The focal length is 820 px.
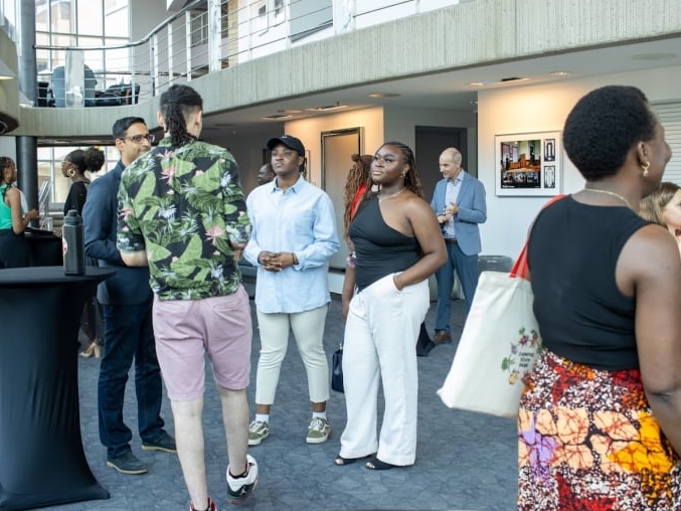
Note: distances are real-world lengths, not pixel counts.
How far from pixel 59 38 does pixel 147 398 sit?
2994 centimetres

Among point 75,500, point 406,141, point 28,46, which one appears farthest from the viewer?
point 28,46

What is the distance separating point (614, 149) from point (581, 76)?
791 cm

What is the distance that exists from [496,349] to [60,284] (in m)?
2.49

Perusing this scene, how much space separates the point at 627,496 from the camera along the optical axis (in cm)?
180

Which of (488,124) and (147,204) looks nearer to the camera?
(147,204)

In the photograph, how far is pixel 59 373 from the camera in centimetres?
405

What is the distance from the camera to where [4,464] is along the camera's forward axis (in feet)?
13.4

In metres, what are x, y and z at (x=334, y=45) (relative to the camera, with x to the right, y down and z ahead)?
(-0.07, -2.51, 9.78)

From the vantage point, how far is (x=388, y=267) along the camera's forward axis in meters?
4.41

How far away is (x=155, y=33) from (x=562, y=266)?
15784 mm

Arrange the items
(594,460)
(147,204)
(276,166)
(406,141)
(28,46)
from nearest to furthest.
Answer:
(594,460) → (147,204) → (276,166) → (406,141) → (28,46)

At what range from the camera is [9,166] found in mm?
7679

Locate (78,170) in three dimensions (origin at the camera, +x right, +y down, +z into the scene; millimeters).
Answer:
(-2557, -831, 8019)

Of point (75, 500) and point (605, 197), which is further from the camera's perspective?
point (75, 500)

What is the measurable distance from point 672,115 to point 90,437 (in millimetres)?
6672

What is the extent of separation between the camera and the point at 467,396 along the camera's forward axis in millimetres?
2108

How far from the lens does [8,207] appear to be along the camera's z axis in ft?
25.0

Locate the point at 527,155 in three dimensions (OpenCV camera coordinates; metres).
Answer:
(2.29, -1.22, 9.97)

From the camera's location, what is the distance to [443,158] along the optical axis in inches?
333

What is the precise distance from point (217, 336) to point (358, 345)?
46.4 inches

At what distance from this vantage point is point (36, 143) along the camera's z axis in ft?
68.5

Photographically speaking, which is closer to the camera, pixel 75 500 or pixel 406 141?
pixel 75 500
